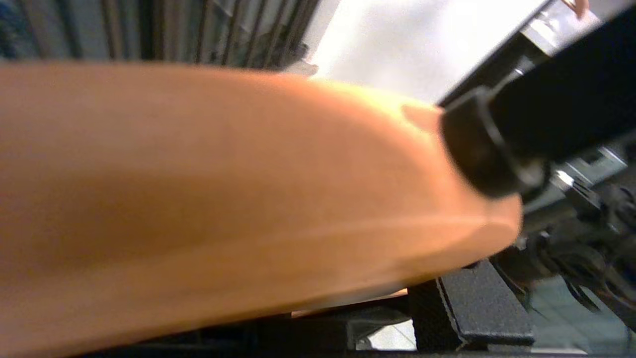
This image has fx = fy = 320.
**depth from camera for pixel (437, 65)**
Its depth is about 1.34 meters.

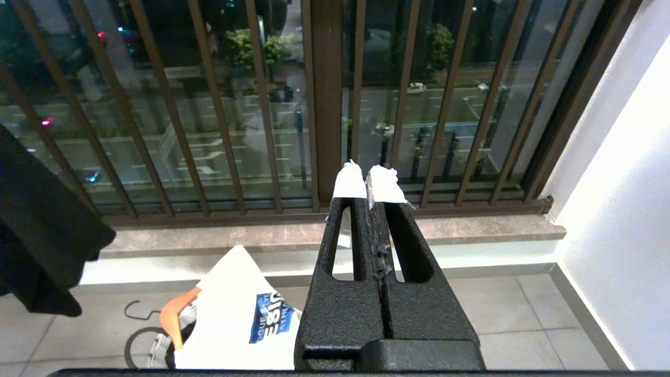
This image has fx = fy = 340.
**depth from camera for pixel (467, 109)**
Its depth is about 0.99 meters.

